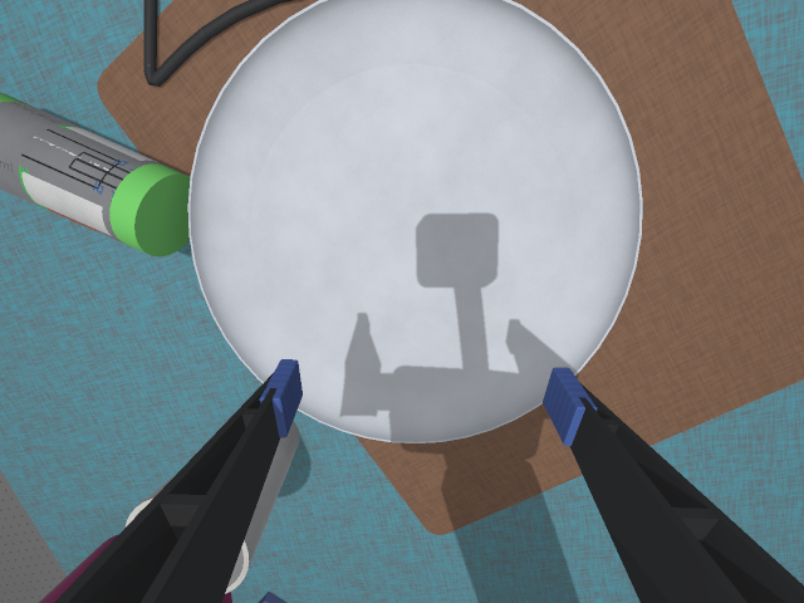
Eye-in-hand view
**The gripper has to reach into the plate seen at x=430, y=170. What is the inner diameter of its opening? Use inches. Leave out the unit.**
11

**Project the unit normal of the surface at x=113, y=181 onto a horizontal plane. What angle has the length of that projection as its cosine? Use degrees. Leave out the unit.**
62

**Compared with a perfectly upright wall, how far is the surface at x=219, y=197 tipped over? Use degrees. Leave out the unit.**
56

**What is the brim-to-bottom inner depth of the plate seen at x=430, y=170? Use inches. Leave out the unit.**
1

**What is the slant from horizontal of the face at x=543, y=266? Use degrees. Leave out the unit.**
0

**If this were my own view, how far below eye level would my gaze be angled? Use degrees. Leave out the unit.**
75

